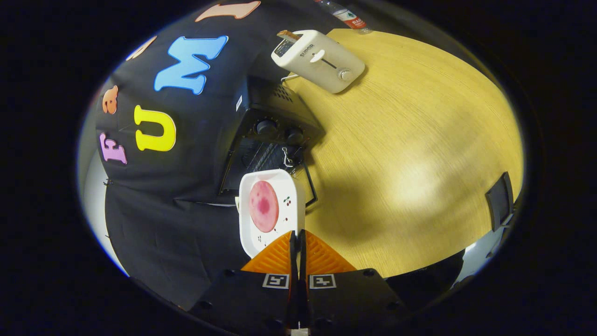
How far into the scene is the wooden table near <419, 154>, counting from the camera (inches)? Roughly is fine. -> Roughly 7 in from the viewpoint.
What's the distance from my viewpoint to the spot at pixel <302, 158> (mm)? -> Maybe 351 mm.
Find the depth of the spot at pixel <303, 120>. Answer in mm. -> The spot at pixel <303, 120> sits about 278 mm away.
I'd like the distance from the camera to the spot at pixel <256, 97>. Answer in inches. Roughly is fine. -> About 9 in.
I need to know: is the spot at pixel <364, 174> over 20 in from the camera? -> No.
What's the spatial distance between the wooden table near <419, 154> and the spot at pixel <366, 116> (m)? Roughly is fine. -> Best guess: 0.14 m.
